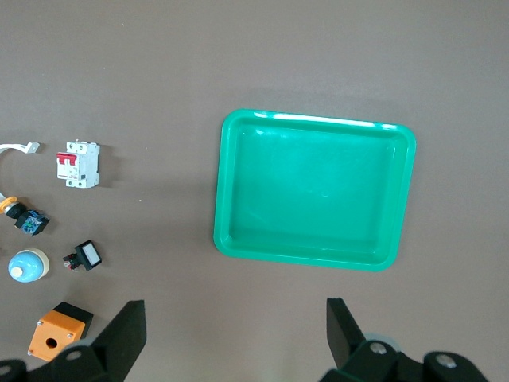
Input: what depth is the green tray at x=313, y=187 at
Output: approx. 0.562 m
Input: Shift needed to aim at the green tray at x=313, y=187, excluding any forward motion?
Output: right: 0.119 m; up: 0.022 m
